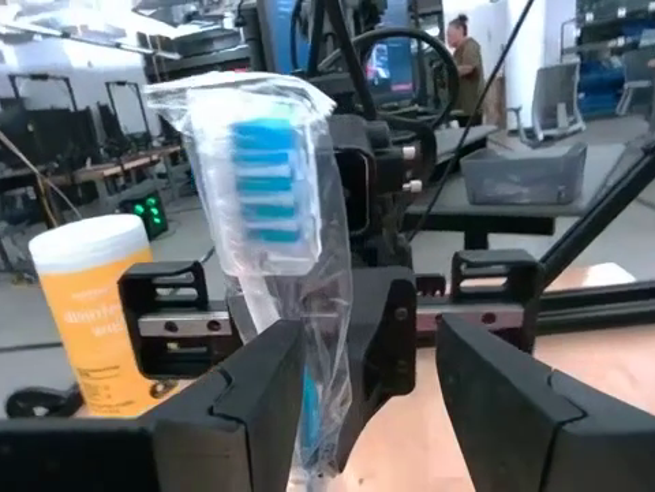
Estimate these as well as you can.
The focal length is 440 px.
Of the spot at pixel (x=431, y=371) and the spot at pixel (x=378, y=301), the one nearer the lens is the spot at pixel (x=378, y=301).
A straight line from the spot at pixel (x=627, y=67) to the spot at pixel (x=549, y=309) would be 552 centimeters long.
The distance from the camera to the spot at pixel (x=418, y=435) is 40 centimeters.
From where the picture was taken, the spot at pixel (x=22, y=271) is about 398 centimeters away.
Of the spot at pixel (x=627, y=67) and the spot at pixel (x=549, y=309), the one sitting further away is the spot at pixel (x=627, y=67).
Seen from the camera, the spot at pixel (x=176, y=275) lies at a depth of 20 centimeters.
